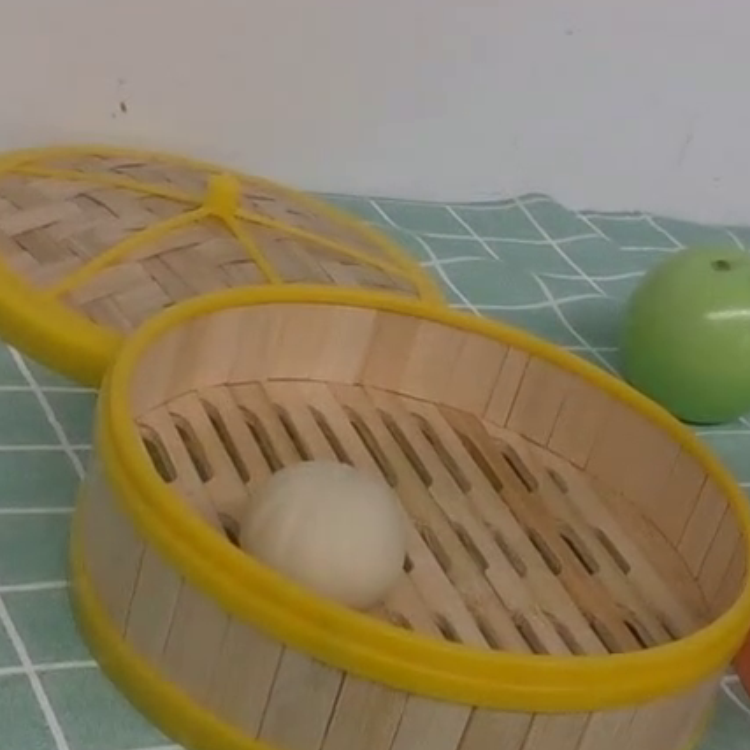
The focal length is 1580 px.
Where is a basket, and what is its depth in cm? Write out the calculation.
Pixel: (476, 715)
Edges: (94, 470), (726, 668)
Apparent size = sqrt((726 - 94)^2 + (668 - 470)^2) = 662 px
Real size: about 19.4 cm
Depth = focal length * real size / apparent size = 1580 * 19.4 / 662 = 46.3 cm
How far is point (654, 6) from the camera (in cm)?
86.4
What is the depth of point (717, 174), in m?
0.96
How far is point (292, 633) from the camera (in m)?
0.42
